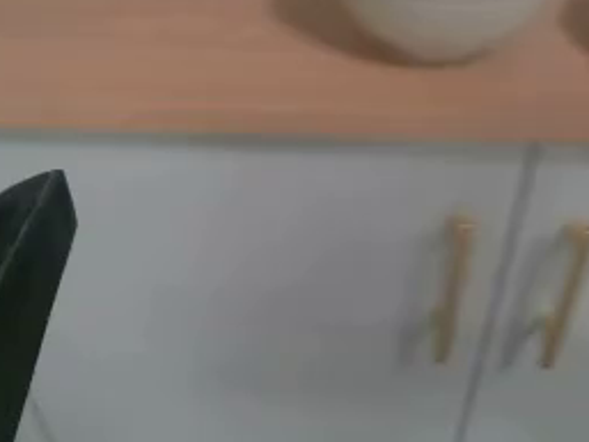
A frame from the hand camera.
Q: Is point column 358, row 358 or point column 535, row 198 the nearer one?
A: Point column 535, row 198
Q: Is point column 104, row 58 or point column 512, row 349 the nearer one?
A: Point column 104, row 58
Q: Need depth of point column 122, row 12 from the camera. (Unit: mm) A rough figure will do. Write numbers in words.
A: Four hundred eighty-two millimetres
Q: I'd like the distance from the camera to point column 10, row 21. (Unit: mm) A rough figure will do. Write numbers in words.
A: Four hundred sixty-eight millimetres
Q: please estimate depth for point column 301, row 310
(Unit: mm) A rough figure will do. Write numbers in words.
A: Five hundred twenty-three millimetres
Q: Distance of point column 122, row 12 relative to point column 104, row 58 (mm)? A rough figure will do. Write numbers in words.
A: Sixty-one millimetres
